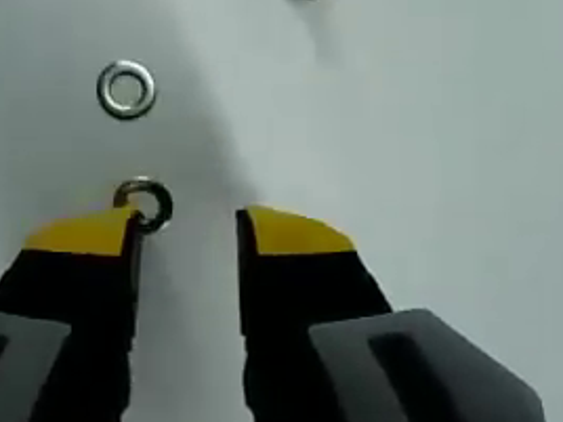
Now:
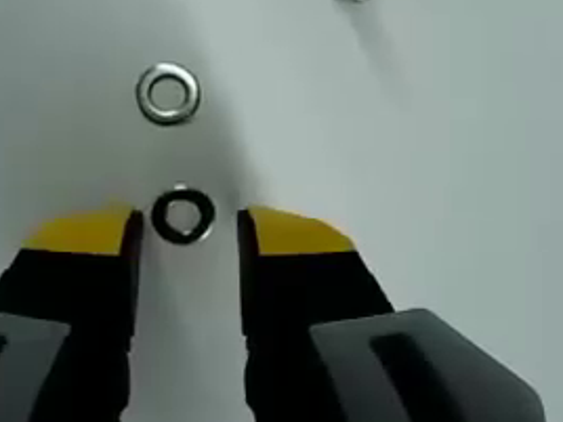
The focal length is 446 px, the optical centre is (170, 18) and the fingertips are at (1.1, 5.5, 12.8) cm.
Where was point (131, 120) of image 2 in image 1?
[93, 115]
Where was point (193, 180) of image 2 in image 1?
[153, 173]
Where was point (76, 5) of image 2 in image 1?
[44, 6]
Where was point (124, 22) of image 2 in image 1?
[91, 20]
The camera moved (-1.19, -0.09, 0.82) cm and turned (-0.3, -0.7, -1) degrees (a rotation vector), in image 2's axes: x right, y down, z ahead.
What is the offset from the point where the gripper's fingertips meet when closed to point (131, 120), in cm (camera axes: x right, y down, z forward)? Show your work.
In image 1: (93, 115)
Lens distortion: small
With the camera's turn undone = (93, 115) rotated by (0.3, 0.7, 1) degrees = (97, 111)
Disparity in x = 97 - 131 = -34 px
Pixels from centre = 97 - 170 = -73 px
Depth = (focal length * move right - pixels from centre * move ahead) / disparity = (446 * (-1.19) - (-73) * 0.82) / (-34) = (-530.74 - (-59.86)) / (-34) = -470.88 / (-34) = 13.8 cm
Right of the camera = (x - centre x) * depth / focal length = (131 - 170) * 13.8 / 446 = -1.2 cm
Down from the camera = (y - centre y) * depth / focal length = (120 - 18) * 13.8 / 446 = 3.2 cm
Offset = (right, down, depth) - fingertips = (-1.2, 3.2, 13.8) - (1.1, 5.5, 12.8) = (-2.3, -2.3, 1.0) cm
Between the fingers? no
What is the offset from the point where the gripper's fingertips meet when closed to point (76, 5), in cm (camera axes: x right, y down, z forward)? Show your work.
In image 1: (44, 6)
Lens distortion: too large to triangulate
Depth: about 14.1 cm
Right of the camera = (x - centre x) * depth / focal length = (76 - 170) * 14.1 / 446 = -3.0 cm
Down from the camera = (y - centre y) * depth / focal length = (5 - 18) * 14.1 / 446 = -0.4 cm
Offset = (right, down, depth) - fingertips = (-3.0, -0.4, 14.1) - (1.1, 5.5, 12.8) = (-4.1, -5.9, 1.3) cm
Between the fingers? no
